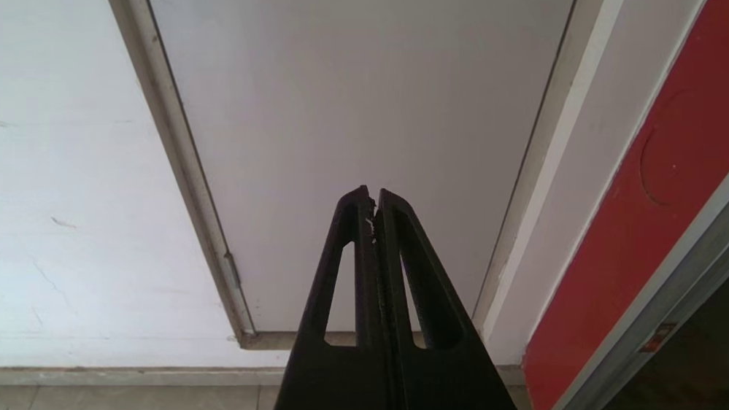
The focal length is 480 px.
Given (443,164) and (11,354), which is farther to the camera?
(11,354)

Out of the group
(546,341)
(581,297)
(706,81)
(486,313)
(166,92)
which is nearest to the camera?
(706,81)

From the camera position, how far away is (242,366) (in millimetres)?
1144

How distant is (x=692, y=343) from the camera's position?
2.381 ft

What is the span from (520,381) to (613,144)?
699mm

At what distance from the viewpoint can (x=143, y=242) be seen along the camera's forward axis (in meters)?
0.800

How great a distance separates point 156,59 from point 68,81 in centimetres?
11.4

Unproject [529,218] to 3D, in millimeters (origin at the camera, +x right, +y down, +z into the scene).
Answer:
(271, 22, 806)

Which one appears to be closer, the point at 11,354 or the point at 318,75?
the point at 318,75

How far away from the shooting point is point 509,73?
632mm

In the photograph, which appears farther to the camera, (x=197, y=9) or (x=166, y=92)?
(x=166, y=92)

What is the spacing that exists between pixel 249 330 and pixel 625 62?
883mm

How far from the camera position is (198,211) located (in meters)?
0.781

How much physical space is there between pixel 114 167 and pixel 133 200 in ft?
0.228

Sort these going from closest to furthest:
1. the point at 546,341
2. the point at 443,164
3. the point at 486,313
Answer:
the point at 443,164 < the point at 546,341 < the point at 486,313

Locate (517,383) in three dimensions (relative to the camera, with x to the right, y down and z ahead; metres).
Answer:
(0.373, 0.436, 1.168)

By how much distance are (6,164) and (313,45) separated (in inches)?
19.40

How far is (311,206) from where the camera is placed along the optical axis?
0.791m

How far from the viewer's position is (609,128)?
66.4 cm

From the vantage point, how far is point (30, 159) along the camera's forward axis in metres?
0.660

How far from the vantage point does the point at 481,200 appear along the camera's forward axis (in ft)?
2.622

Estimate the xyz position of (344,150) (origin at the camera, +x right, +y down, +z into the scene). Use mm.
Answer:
(-32, -82, 709)

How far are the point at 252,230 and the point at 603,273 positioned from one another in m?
0.573
